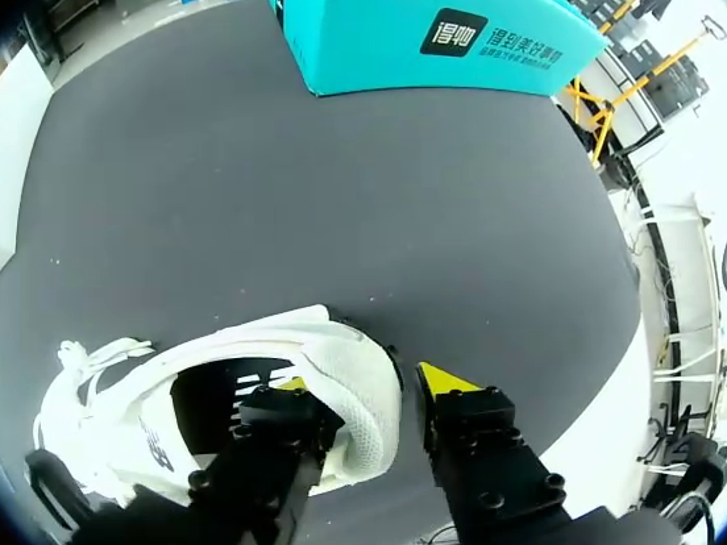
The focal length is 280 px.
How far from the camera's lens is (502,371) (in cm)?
20.4

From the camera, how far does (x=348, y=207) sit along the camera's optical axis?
20.4 centimetres

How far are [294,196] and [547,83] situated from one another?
1.285ft

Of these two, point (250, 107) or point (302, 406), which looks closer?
point (302, 406)

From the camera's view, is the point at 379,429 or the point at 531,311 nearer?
the point at 379,429

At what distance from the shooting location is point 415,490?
6.72 inches

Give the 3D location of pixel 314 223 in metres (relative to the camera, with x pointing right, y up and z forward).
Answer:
(-0.036, 0.035, 0.197)

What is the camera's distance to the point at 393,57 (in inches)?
7.56

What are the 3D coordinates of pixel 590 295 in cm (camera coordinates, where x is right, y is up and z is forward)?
(26.2, -2.9, 24.4)

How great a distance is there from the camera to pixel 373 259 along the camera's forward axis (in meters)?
0.200

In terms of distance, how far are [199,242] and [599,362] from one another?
427mm

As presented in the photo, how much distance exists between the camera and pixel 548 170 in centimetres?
26.5

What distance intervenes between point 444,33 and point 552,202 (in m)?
0.213

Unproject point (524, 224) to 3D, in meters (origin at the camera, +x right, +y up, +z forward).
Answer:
(0.157, 0.047, 0.237)

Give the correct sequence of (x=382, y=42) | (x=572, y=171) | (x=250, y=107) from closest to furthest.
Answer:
(x=382, y=42), (x=250, y=107), (x=572, y=171)

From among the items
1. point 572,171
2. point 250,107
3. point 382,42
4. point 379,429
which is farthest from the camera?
point 572,171

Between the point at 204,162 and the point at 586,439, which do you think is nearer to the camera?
the point at 204,162

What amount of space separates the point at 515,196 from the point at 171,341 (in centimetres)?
32.5

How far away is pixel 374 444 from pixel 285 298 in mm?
125

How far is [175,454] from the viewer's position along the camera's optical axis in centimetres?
8.7

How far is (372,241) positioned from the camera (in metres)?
0.203

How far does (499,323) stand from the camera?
0.211m

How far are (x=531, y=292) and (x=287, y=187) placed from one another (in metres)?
0.229
